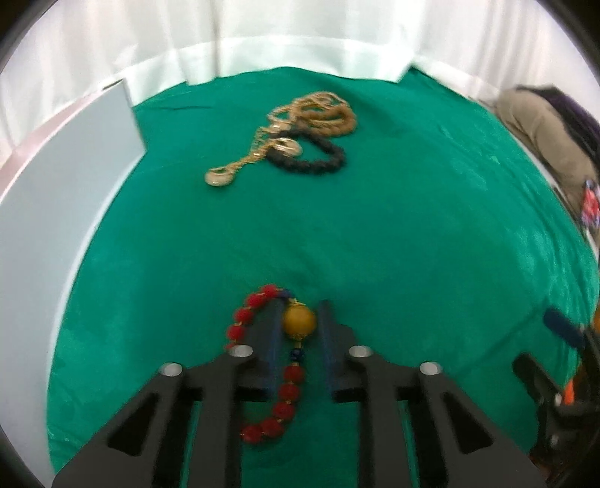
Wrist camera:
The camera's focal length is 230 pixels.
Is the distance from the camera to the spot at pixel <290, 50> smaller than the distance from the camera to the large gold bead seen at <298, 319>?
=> No.
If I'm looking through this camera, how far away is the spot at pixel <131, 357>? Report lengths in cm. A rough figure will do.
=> About 10 centimeters.
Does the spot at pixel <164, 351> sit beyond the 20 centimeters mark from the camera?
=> No.
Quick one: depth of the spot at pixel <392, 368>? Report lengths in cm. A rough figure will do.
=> About 7 centimeters.
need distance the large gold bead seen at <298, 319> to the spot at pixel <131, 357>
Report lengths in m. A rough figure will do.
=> About 0.10 meters.
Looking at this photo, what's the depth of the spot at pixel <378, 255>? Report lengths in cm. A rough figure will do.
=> About 14 centimeters.
